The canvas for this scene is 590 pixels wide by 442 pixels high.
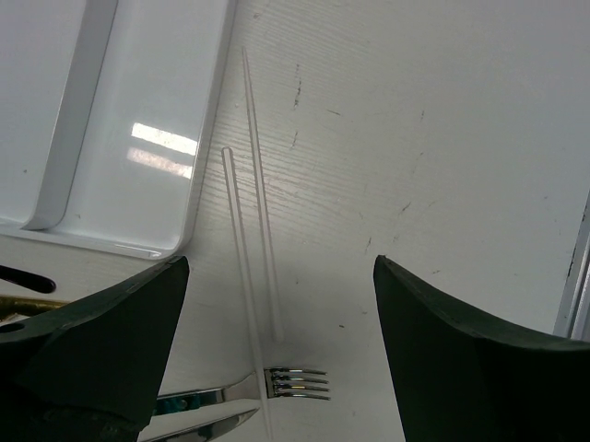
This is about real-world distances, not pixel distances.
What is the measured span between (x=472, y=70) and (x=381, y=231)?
0.523 feet

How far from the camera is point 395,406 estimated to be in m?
0.301

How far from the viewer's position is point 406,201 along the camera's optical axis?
0.982 ft

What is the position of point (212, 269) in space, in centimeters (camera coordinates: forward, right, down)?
(28.0, -6.4, 3.3)

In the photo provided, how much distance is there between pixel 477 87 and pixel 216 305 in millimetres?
283

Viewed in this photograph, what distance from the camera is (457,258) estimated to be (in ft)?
1.004

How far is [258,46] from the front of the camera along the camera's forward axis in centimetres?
28.1

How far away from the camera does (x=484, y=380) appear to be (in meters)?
0.065

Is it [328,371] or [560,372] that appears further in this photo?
[328,371]

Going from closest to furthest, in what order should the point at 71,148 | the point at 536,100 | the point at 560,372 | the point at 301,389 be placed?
the point at 560,372 → the point at 71,148 → the point at 301,389 → the point at 536,100

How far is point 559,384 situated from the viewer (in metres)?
0.050

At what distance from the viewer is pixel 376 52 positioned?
29.4 centimetres

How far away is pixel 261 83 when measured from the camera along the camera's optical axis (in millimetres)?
282

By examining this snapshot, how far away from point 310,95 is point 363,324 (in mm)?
191

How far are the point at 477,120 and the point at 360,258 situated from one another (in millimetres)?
156

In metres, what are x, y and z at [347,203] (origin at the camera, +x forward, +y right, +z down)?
(0.293, 0.042, -0.019)

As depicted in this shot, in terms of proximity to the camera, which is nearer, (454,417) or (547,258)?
(454,417)
